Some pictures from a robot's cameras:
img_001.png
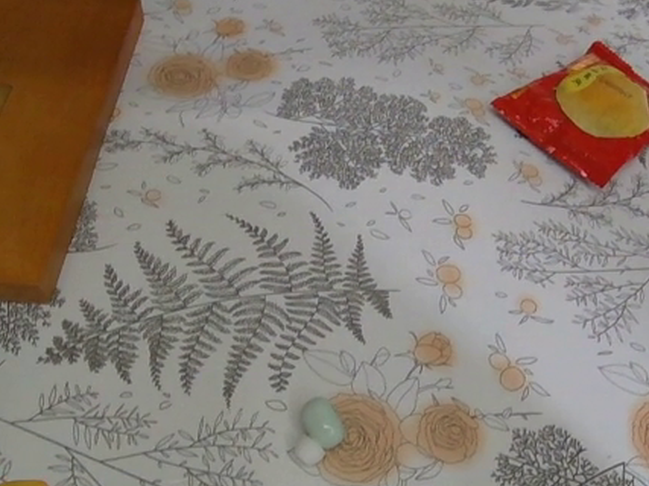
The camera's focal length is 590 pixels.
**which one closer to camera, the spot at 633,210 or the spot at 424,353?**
The spot at 424,353 sits closer.

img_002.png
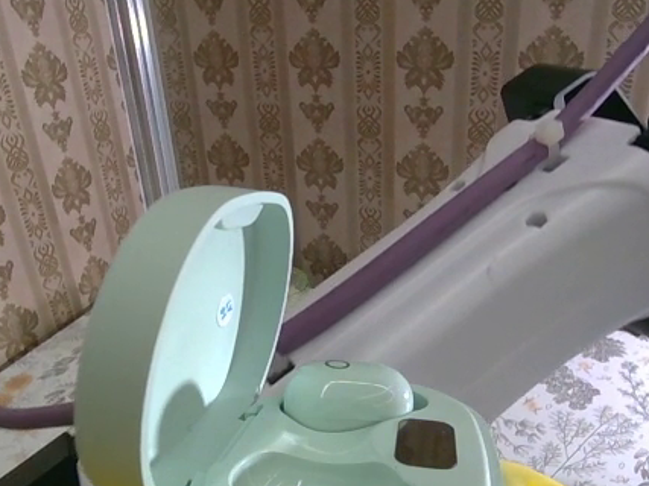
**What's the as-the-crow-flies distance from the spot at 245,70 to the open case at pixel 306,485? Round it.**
That's roughly 78cm.

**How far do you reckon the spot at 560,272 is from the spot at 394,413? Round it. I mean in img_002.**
Close to 9cm.

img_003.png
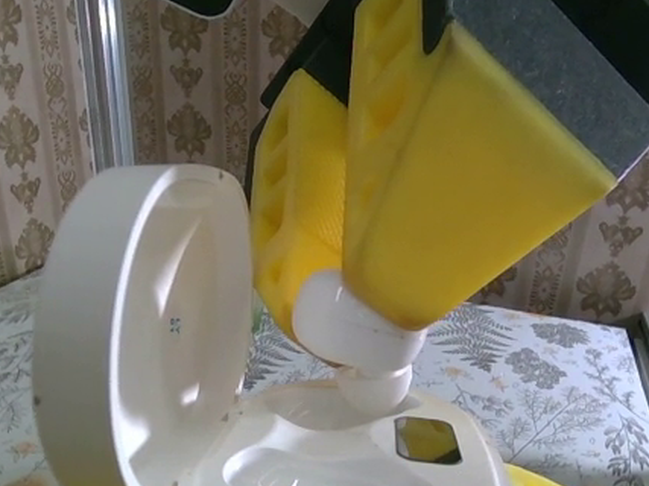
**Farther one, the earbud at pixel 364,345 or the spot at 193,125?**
I'd go with the spot at 193,125.

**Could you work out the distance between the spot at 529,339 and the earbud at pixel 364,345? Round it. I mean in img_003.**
Roughly 59cm in a straight line.

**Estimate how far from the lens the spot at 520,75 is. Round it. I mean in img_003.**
About 8cm from the camera.

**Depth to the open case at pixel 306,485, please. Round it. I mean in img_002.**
About 7cm from the camera.

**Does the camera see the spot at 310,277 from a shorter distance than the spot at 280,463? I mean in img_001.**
no

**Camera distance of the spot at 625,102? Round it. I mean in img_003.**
About 10cm from the camera.

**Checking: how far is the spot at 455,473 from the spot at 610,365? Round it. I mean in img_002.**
Best guess: 63cm.

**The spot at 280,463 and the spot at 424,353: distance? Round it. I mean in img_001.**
~8cm

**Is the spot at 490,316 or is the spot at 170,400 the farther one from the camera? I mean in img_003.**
My answer is the spot at 490,316.

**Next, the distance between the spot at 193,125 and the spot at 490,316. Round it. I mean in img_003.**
They're about 47cm apart.

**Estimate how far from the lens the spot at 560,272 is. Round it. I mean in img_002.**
The camera is 15cm from the spot at 560,272.

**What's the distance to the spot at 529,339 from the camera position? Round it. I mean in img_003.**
Close to 63cm.

